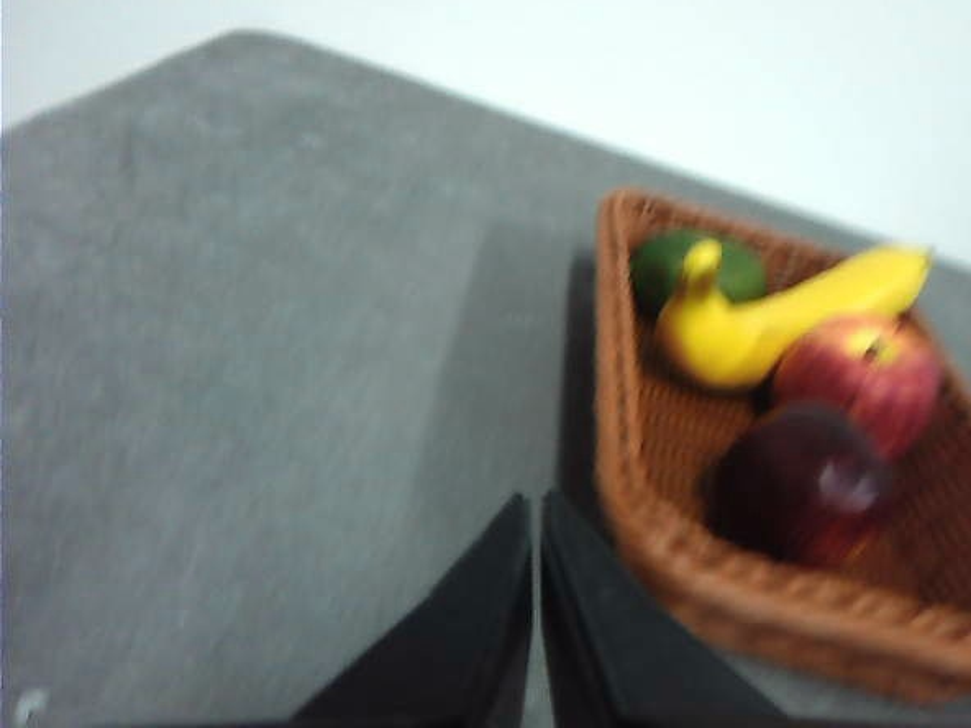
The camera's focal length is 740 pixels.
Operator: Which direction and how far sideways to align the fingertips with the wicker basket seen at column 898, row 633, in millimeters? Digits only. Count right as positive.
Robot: 107
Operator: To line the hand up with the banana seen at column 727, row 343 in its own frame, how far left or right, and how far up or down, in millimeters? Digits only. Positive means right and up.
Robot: 90, -57
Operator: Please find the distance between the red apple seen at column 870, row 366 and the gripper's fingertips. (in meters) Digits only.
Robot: 0.256
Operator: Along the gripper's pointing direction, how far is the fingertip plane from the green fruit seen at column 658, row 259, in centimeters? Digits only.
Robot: 29.3
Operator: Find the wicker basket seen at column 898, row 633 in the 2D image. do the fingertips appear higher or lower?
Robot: higher
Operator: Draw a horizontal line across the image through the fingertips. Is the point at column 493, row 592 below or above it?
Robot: below
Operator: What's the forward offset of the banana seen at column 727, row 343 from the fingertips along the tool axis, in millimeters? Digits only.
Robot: 227
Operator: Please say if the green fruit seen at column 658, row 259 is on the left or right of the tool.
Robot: right
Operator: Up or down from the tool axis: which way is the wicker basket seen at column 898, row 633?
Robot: down
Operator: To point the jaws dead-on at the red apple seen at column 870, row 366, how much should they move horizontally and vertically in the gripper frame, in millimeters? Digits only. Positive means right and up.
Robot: 147, -58
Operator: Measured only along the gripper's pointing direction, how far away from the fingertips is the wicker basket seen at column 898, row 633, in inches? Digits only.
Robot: 2.9
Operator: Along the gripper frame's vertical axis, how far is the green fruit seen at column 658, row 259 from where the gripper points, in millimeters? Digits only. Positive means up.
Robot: -33
